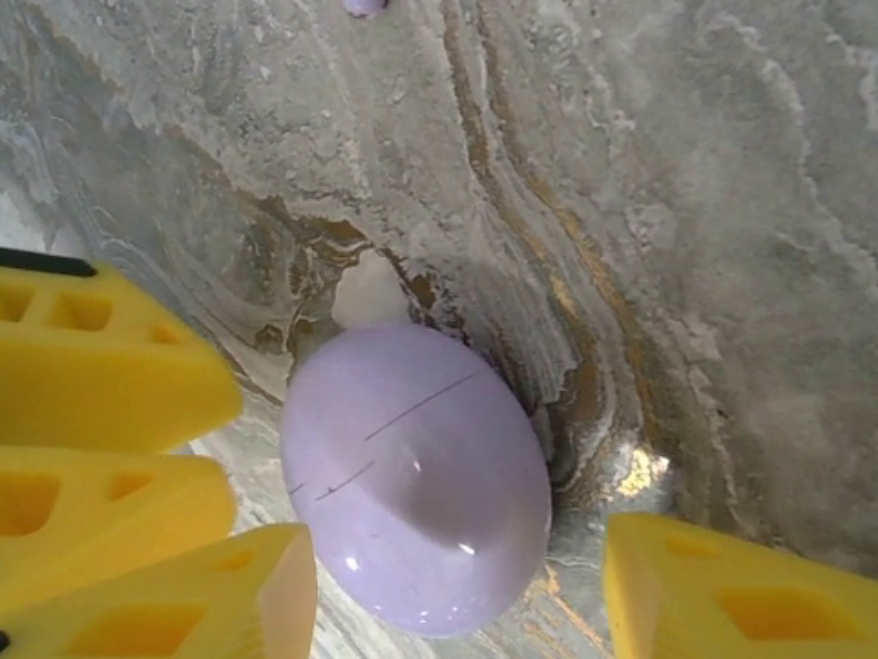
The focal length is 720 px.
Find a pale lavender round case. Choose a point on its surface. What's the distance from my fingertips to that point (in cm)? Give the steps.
Where the fingertips would meet: pixel (457, 550), depth ≈ 9.3 cm
Pale lavender round case: pixel (417, 479), depth ≈ 9.7 cm
Forward = object depth - fingertip depth = 9.7 - 9.3 = 0.4 cm
Right of the fingertips ≈ -0.5 cm
Down from the fingertips ≈ -0.8 cm
Straight-line distance = sqrt(forward^2 + right^2 + down^2) = sqrt(0.4^2 + (-0.5)^2 + (-0.8)^2) = 1.0 cm
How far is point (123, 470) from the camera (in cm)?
10.5
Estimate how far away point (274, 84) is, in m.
0.130
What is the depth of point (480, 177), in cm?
10.6
